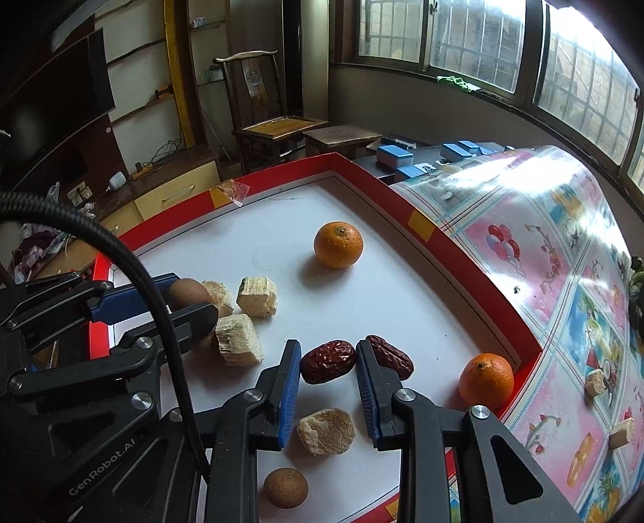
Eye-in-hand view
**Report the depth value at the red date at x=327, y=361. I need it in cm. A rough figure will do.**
11 centimeters

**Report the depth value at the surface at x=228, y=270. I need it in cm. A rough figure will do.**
18 centimeters

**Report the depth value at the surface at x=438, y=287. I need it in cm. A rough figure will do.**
17 centimeters

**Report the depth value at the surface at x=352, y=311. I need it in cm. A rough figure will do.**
16 centimeters

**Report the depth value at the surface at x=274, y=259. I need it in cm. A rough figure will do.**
18 centimeters

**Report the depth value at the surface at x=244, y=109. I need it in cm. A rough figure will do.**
117 centimeters

